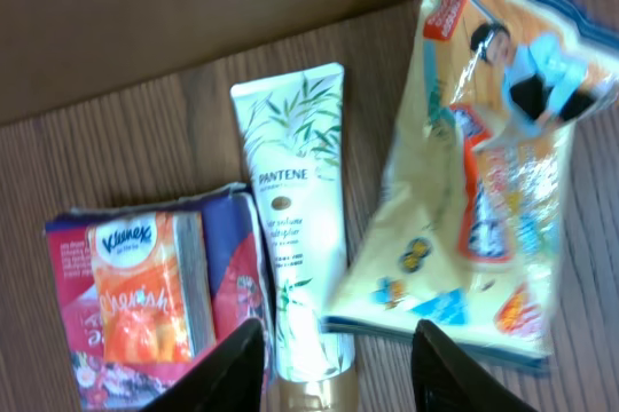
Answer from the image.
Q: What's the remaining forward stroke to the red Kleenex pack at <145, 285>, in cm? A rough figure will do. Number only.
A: 9
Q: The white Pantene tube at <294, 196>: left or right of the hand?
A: left
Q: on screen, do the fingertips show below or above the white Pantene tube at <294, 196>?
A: below
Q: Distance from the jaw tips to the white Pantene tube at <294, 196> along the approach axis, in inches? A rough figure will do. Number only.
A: 5
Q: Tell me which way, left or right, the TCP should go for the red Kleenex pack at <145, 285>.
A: left
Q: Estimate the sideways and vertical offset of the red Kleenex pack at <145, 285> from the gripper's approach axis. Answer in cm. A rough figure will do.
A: 10 left / 5 down
